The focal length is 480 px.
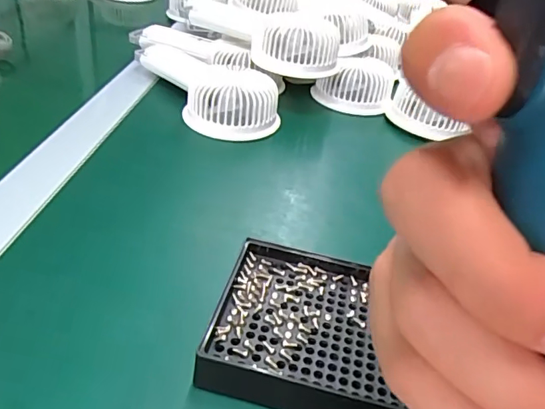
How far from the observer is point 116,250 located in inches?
12.89

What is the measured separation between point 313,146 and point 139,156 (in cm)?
15.2

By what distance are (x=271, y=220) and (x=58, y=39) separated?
24.64 inches

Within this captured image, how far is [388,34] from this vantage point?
623 mm

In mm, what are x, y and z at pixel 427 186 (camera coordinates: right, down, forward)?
(32, -4, 99)

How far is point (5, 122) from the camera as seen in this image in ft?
2.852

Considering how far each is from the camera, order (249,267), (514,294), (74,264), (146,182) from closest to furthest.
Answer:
(514,294) < (249,267) < (74,264) < (146,182)

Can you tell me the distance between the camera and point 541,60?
8.6 centimetres

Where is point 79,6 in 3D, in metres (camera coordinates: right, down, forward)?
(-0.293, -0.300, 0.740)

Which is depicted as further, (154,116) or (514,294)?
(154,116)

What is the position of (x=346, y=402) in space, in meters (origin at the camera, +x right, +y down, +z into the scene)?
(0.032, 0.086, 0.209)

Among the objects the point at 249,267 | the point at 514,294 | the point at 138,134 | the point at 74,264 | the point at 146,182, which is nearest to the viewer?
the point at 514,294

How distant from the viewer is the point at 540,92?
8.8cm

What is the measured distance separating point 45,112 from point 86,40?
0.581 ft

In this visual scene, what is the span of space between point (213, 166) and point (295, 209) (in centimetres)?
8.4

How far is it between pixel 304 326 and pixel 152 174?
181mm

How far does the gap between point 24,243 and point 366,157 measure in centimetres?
27.8

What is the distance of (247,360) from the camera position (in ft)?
0.751

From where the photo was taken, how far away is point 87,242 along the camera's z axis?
0.324m

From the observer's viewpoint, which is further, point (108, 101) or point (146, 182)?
point (108, 101)

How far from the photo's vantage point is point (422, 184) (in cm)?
10.0

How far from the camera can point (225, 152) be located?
0.413 metres

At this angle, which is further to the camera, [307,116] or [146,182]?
[307,116]
